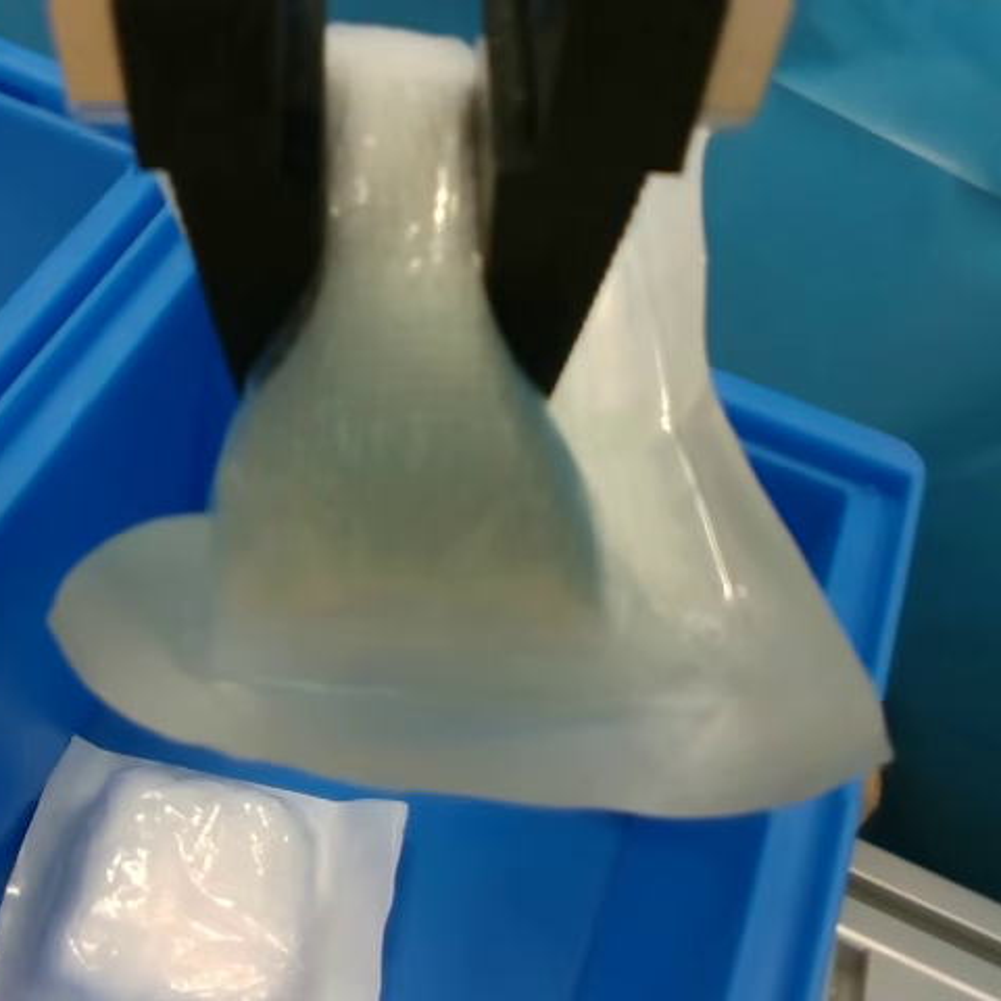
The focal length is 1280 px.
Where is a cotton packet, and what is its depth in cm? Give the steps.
Pixel: (163, 885)
Edge pixels: (16, 868), (385, 924)
Apparent size = √((385 - 16)² + (924 - 868)²) = 373 px
Physical size ≈ 8.1 cm
Distance from the camera = focal length × physical size / apparent size = 1280 × 8.1 / 373 = 27.8 cm
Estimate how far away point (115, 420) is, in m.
0.233
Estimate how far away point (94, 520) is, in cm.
24.5
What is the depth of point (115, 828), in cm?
27.1
